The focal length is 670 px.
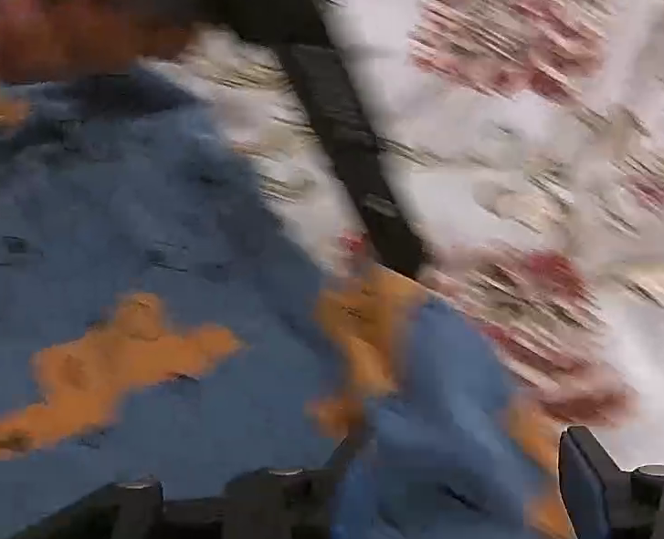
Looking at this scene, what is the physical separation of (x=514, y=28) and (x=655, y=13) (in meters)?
0.12

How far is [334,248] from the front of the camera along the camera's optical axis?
0.32m

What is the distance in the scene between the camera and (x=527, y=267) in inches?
12.98

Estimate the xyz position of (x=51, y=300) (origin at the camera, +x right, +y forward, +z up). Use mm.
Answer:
(-108, 246, -11)

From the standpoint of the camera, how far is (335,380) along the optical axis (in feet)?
0.76

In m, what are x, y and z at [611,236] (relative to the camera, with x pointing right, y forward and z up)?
(0.149, 0.345, 0.018)

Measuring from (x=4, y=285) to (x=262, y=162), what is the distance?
0.541ft

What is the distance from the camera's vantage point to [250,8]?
0.515ft

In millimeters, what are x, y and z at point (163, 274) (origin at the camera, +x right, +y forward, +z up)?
(-64, 254, -2)

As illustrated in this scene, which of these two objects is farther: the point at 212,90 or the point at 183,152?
the point at 212,90

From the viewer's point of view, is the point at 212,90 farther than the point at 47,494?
Yes

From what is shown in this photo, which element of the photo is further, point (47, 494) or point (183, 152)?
point (183, 152)

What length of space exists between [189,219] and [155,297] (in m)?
0.05

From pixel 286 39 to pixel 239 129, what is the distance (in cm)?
22.9

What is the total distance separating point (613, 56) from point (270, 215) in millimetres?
306

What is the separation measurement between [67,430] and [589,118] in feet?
1.19

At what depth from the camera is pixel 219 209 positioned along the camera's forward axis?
0.29 metres

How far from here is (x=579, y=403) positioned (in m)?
0.25

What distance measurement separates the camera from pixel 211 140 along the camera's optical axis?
307 mm

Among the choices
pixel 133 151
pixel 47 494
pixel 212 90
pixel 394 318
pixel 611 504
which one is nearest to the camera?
pixel 611 504

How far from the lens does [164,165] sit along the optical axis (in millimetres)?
299

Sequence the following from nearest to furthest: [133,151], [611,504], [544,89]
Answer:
[611,504], [133,151], [544,89]

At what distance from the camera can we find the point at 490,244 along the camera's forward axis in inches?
13.14
